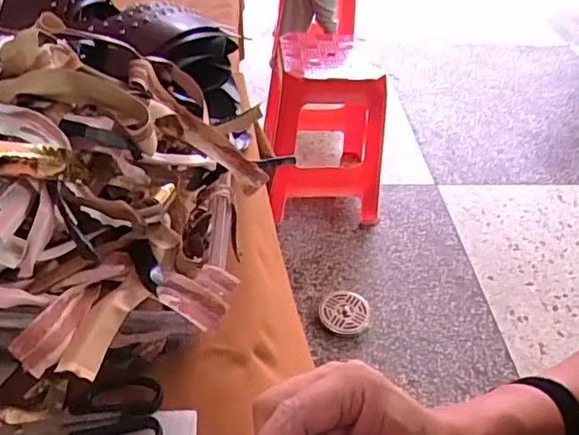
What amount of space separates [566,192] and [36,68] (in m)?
1.844

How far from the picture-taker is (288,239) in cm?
158.2

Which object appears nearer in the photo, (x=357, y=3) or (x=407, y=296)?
(x=407, y=296)

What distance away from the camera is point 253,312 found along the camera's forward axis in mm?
549

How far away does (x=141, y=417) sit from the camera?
0.432 meters

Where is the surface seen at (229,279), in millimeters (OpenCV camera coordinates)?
(-46, 47, 419)

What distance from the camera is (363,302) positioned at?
4.655ft

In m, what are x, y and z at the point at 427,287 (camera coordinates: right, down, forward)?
(0.380, 0.193, 1.511)

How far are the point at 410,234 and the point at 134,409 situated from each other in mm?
1331

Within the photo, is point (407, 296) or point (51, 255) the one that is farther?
point (407, 296)

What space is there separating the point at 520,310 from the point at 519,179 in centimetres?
60.9

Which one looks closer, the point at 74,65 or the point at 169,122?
the point at 74,65

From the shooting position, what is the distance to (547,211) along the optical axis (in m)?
1.783

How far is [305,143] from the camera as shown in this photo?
76.02 inches

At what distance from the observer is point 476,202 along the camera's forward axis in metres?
1.801

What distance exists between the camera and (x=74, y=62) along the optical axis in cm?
43.2

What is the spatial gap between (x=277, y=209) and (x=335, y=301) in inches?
14.50

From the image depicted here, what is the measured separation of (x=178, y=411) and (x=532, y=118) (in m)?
2.149

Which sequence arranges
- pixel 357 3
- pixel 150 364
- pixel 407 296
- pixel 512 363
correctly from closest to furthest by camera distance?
1. pixel 150 364
2. pixel 512 363
3. pixel 407 296
4. pixel 357 3

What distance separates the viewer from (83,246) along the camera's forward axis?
15.47 inches

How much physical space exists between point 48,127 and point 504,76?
247.5 cm

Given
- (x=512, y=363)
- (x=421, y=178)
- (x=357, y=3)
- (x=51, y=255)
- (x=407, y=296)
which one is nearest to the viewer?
(x=51, y=255)

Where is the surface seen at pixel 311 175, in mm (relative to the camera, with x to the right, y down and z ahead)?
(64, -120, 1572)
